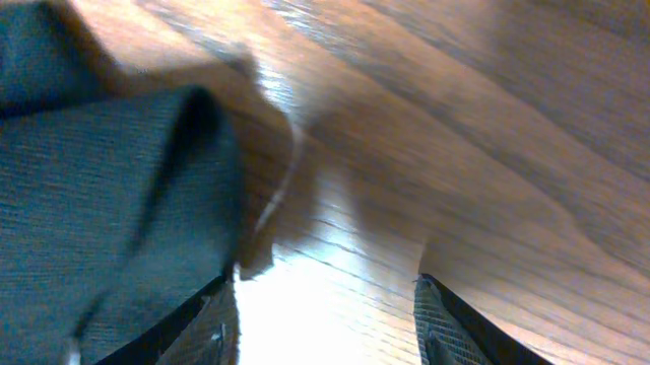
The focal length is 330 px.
For the gripper to line up with the black garment at 120,176, what vertical move in the end effector's frame is needed? No need to be exact. Reply in plain English. 4cm up relative to the gripper axis.
How far sideways must you move the gripper to be aligned with the black garment at 120,176? No need to be exact. Reply in plain English. 5cm to the left or so.
